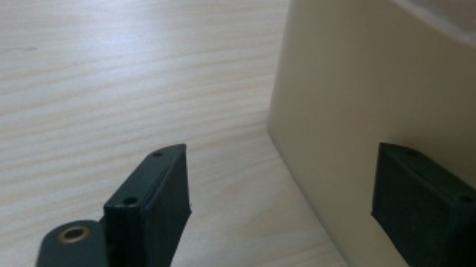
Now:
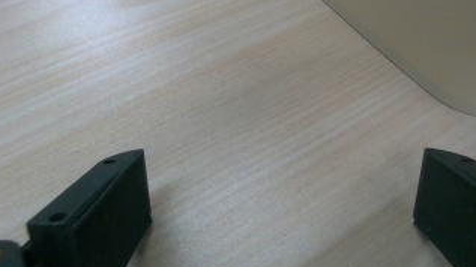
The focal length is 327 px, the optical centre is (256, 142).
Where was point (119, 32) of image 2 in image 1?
out of view
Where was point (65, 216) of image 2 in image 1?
on the gripper
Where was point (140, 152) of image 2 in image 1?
on the gripper
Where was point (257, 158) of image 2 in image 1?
out of view
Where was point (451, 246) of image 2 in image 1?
on the gripper
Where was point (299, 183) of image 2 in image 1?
out of view
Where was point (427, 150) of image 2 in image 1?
on the gripper
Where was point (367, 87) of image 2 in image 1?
out of view
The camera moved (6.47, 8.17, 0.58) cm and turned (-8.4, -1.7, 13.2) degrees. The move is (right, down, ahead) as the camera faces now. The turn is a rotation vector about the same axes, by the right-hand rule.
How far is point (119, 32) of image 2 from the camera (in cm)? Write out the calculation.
Match in image 1: out of view, so can't triangulate
Estimated depth: about 13.9 cm
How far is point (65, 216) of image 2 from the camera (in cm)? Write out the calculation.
Match in image 1: it moves with the camera, so can't triangulate
Estimated depth: about 5.9 cm
